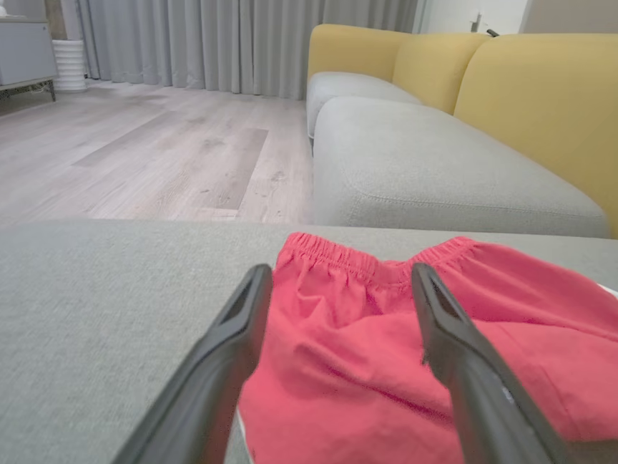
**Compare the depth of the spot at <212, 449> and the spot at <174, 74>. Which is farther?**
the spot at <174, 74>

**Work out how far the spot at <248, 349> is from the camera's viewpoint. [cm] A rough figure will do.**
8 cm

**In this photo, does the spot at <346, 437> lie less than 7 cm from the point the shot was taken from?**
no

